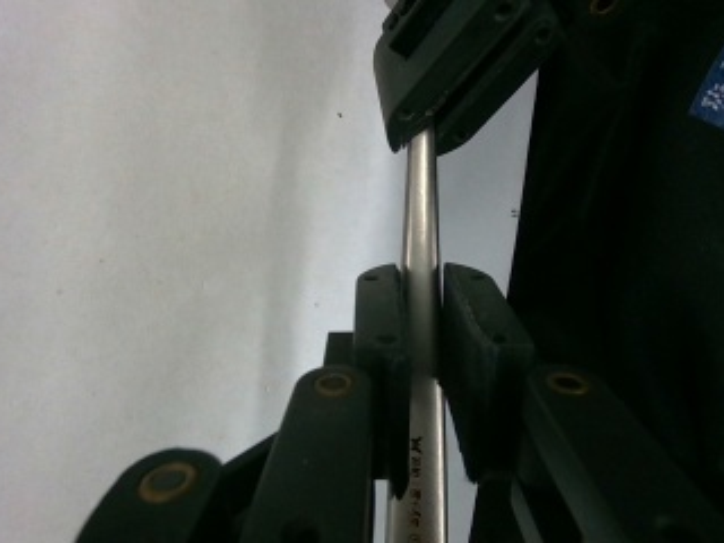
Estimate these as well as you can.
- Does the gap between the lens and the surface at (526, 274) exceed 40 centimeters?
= No
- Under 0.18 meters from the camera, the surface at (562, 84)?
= No
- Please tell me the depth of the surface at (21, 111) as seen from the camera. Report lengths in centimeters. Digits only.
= 15.0
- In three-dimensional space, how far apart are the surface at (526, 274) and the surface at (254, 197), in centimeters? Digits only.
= 14.1
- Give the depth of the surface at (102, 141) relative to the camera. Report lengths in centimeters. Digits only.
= 15.4
